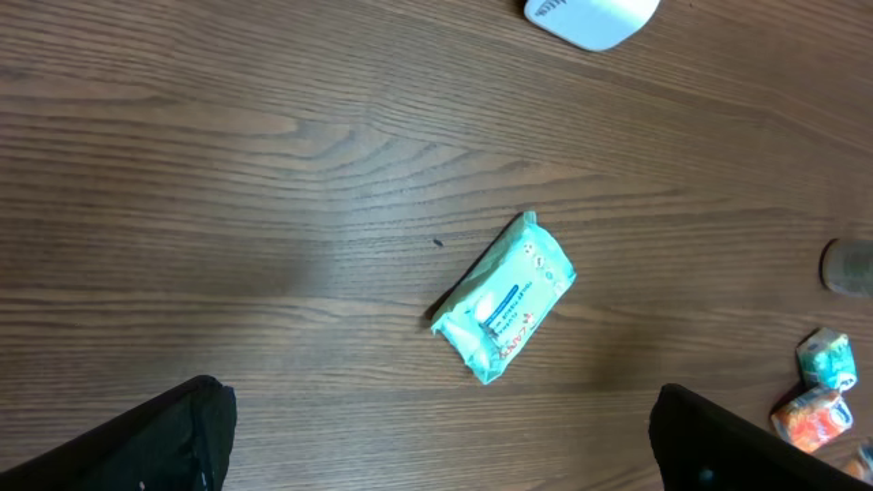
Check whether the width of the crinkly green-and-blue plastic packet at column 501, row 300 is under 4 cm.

No.

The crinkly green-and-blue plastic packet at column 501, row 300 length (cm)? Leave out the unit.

12.1

